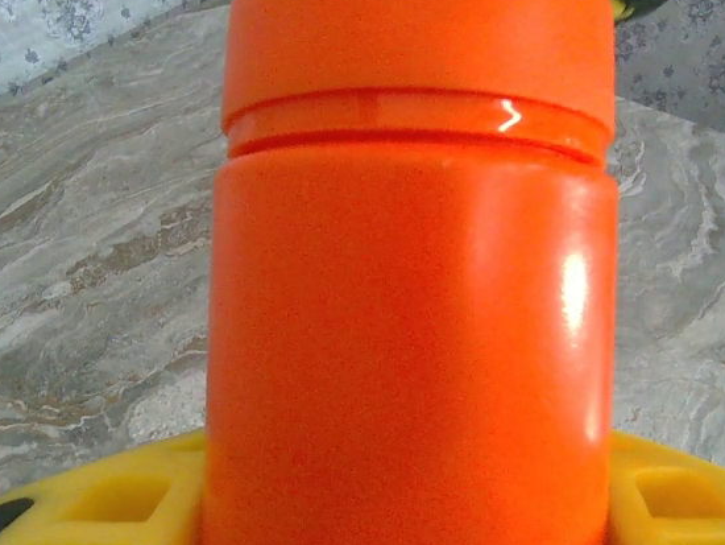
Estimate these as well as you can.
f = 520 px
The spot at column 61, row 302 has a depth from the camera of 335 millimeters.
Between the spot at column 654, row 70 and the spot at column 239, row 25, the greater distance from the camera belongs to the spot at column 654, row 70.
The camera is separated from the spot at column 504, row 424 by 53 millimeters.
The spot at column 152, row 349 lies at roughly 320 millimeters from the camera.
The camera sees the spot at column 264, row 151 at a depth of 59 millimeters.
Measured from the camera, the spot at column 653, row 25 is 556 millimeters away.
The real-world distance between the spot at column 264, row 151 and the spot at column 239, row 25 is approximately 17 millimeters.
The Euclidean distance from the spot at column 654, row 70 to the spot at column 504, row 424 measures 677 millimeters.
